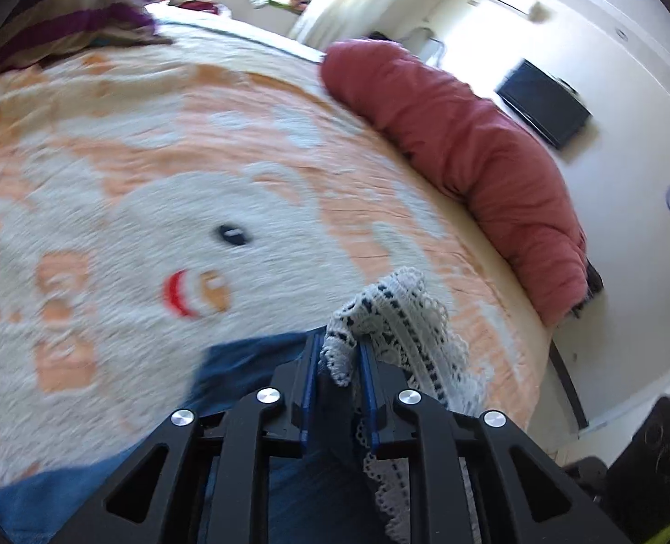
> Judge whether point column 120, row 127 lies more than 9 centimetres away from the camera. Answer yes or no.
yes
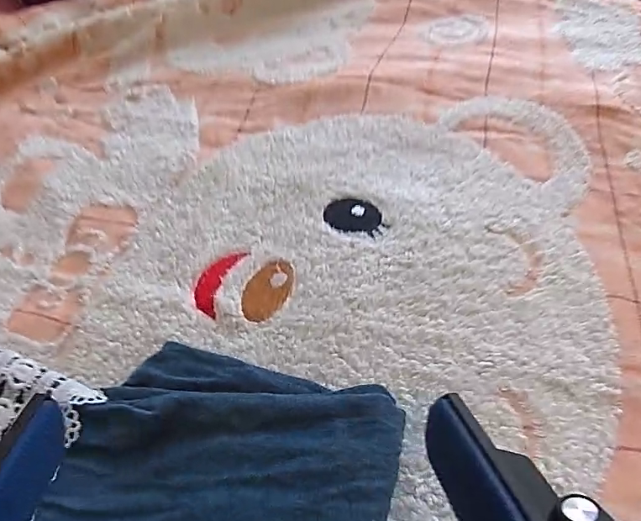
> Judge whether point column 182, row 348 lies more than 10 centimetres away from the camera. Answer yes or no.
yes
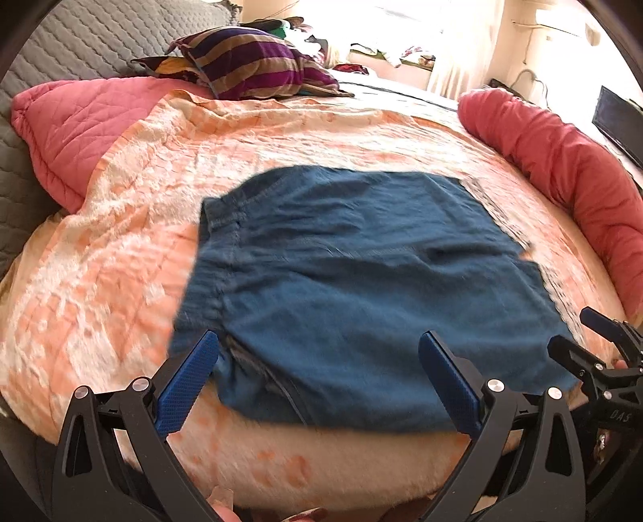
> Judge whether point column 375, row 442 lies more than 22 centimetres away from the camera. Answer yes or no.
no
